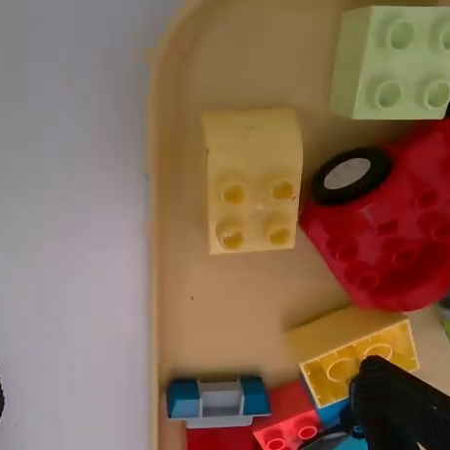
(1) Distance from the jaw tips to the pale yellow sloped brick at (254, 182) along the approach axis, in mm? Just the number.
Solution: 53
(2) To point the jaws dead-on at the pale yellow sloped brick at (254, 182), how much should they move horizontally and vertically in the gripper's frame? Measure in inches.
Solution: right by 1.0, up by 1.3
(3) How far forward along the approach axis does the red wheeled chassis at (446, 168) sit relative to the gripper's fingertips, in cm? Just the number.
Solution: 5.8
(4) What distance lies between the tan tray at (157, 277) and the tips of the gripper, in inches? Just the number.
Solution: 2.7
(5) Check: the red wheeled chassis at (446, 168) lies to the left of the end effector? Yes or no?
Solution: no
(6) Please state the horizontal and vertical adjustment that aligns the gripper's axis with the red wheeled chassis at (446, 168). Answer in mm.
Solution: right by 91, up by 38
